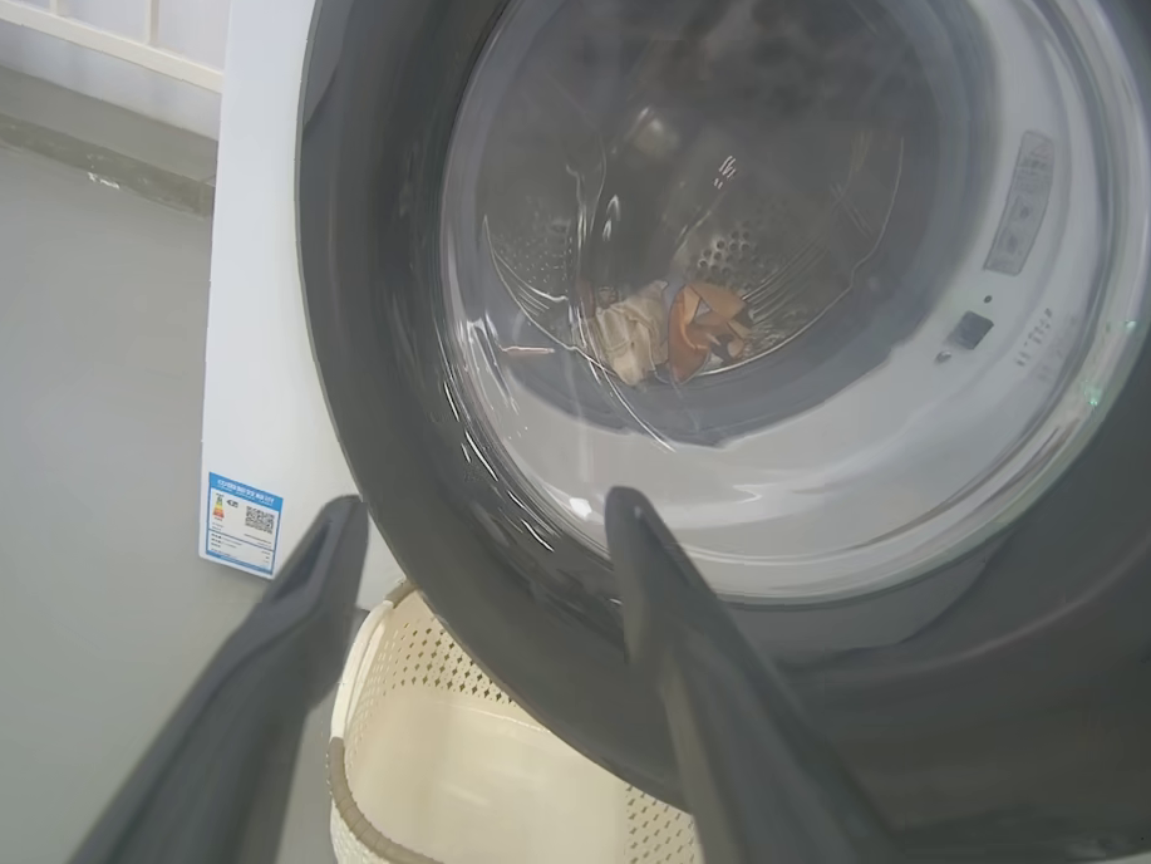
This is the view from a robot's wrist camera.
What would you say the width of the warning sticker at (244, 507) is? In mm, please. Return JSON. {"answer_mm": 67}
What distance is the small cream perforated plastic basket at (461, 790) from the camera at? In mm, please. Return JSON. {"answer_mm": 517}
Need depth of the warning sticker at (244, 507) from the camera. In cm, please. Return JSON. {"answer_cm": 53.5}
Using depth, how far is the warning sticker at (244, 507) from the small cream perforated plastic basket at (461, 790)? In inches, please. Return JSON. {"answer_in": 12.1}
